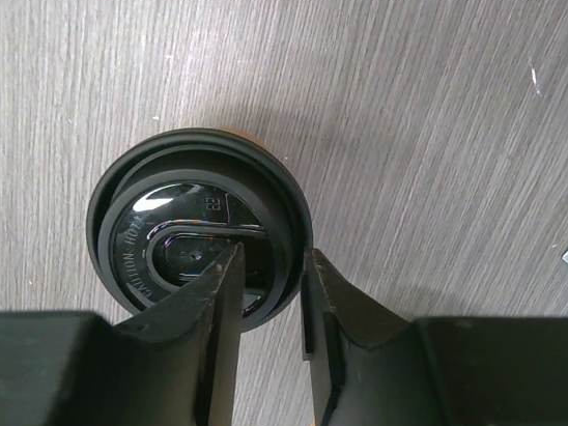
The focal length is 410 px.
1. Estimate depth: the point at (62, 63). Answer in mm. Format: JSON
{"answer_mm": 220}
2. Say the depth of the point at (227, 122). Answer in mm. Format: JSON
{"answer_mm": 234}
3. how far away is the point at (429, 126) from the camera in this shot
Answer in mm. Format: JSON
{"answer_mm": 236}
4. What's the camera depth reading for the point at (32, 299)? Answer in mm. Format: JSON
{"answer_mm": 275}
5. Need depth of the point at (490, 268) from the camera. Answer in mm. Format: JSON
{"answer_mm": 272}
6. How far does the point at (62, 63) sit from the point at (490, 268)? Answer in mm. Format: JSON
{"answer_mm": 292}
